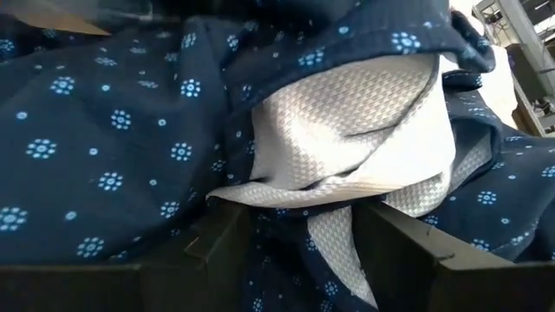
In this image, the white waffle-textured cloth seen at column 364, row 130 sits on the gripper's right.
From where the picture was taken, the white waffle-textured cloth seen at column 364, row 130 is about 8.5 cm away.
